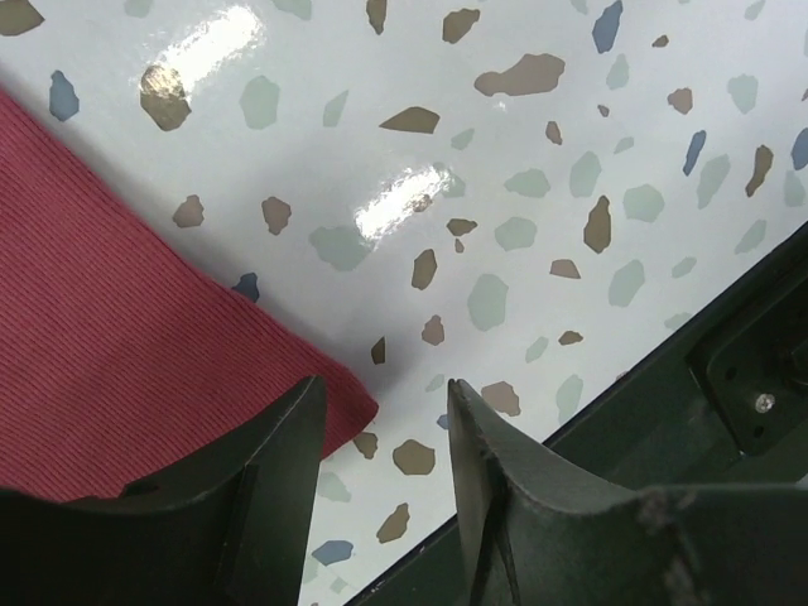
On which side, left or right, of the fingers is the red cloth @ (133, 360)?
Left.

